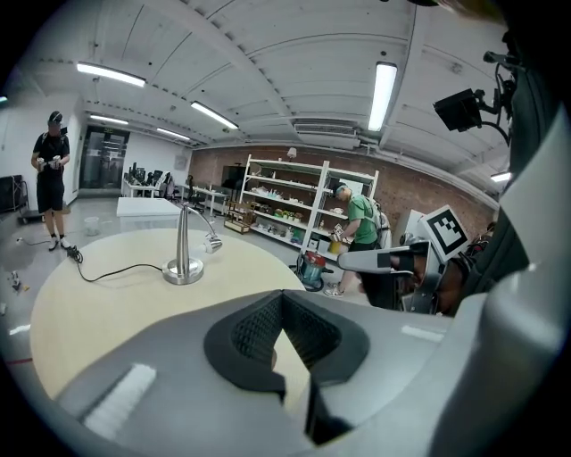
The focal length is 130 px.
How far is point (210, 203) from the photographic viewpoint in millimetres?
4867

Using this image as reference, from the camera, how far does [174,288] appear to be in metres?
0.340

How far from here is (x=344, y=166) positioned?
296.9 cm

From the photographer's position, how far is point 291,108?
226.4 centimetres

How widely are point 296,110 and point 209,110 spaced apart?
1801mm

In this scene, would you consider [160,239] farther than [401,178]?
No

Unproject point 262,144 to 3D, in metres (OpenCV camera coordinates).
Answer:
(-0.612, -2.588, 3.872)

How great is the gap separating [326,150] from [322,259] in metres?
2.791

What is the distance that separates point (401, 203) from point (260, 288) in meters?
3.540

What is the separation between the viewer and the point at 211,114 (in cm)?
219.6

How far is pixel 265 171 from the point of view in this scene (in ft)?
12.618

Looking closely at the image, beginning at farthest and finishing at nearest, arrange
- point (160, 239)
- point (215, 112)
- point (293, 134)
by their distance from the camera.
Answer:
point (293, 134), point (215, 112), point (160, 239)

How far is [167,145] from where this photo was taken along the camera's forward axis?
169.27 inches

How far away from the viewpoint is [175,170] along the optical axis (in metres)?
5.028

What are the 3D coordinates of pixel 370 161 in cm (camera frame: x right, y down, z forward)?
(210.3, -153.7, 268.7)

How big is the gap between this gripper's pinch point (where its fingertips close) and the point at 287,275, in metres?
0.534

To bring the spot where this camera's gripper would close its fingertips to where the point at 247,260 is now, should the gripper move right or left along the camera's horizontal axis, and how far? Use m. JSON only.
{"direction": "left", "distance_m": 0.183}

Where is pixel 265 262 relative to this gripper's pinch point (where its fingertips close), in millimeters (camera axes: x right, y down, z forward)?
(-95, 140, 572)

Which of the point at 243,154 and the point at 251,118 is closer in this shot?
the point at 251,118

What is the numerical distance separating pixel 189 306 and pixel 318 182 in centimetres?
340.9

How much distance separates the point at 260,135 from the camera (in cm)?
391.5

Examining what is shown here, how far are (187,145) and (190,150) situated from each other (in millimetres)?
392

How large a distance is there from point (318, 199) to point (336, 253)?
1274 mm

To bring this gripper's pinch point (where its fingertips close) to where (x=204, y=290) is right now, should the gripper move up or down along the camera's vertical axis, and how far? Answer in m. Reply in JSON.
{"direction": "down", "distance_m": 0.161}

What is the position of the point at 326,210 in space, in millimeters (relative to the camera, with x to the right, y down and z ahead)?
(1096, -388, 3256)

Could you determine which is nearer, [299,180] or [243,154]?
[299,180]

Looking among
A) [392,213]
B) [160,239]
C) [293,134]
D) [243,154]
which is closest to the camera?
[160,239]
